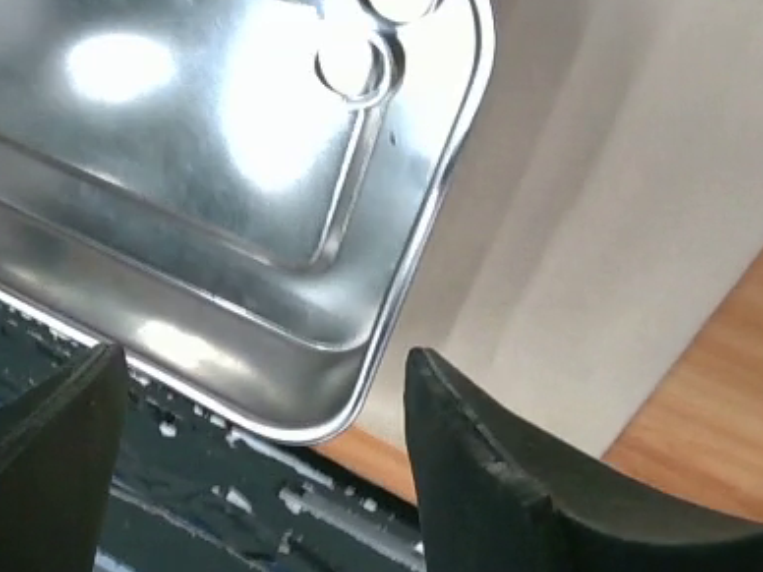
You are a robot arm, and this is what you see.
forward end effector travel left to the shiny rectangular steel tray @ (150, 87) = 0.135 meters
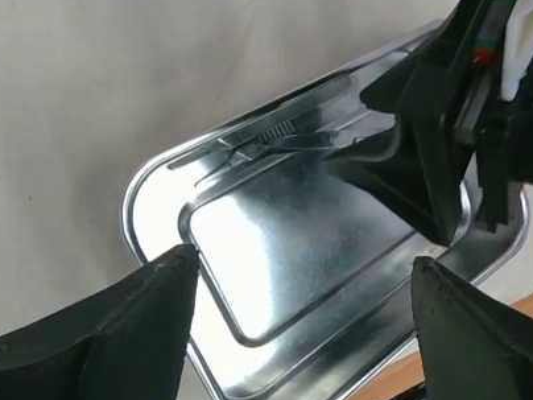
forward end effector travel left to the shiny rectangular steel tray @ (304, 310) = 0.067 meters
